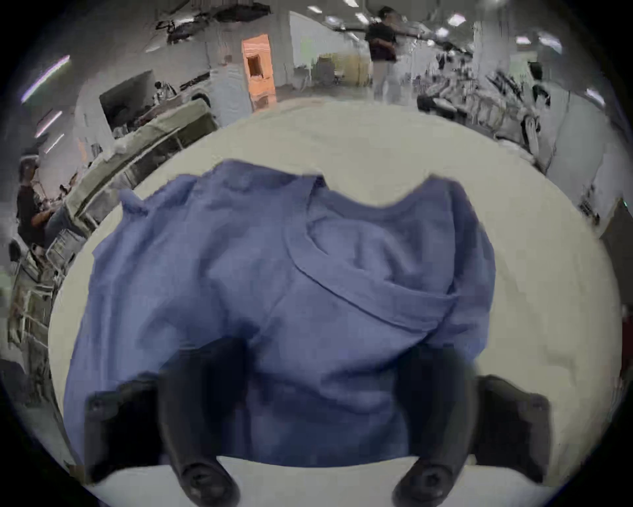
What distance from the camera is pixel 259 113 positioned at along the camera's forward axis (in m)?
0.474

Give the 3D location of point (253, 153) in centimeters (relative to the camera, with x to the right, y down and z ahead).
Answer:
(-10.0, -15.9, 25.8)

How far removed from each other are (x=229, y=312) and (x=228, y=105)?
2318 millimetres

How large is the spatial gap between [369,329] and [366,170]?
175 millimetres

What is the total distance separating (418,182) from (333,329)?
7.36 inches

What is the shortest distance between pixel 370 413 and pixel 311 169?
0.763 feet

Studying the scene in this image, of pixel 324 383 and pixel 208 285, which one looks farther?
pixel 208 285

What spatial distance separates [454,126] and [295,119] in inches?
20.48

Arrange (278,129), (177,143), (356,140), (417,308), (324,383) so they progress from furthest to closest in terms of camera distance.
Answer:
1. (177,143)
2. (278,129)
3. (356,140)
4. (417,308)
5. (324,383)

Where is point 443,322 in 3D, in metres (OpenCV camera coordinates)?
(0.102, 0.055, 0.122)

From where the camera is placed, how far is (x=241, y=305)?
0.466ft

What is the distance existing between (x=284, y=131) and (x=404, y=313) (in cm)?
36.4

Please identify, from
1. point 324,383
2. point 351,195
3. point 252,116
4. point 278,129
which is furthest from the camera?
point 252,116

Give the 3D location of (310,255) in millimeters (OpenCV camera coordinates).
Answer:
(-5, 1, 155)

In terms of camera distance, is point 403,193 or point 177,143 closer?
point 403,193

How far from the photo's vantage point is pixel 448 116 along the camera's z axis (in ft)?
6.548

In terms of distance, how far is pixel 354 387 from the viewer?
8.1 cm

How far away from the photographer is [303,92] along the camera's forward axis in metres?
3.969

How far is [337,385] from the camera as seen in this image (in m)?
0.083

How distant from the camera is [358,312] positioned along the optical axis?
134mm

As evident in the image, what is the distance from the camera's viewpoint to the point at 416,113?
462mm

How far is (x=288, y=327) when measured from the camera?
0.429 ft

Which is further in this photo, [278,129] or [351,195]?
[278,129]
